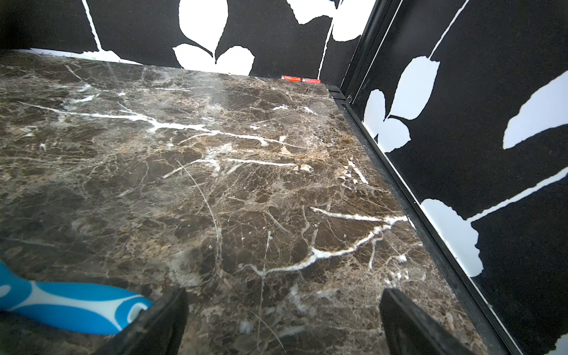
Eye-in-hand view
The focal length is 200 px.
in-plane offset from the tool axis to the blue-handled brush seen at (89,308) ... left by 11.7 centimetres; down by 2.9 centimetres
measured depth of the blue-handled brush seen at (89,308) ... 12.0 centimetres
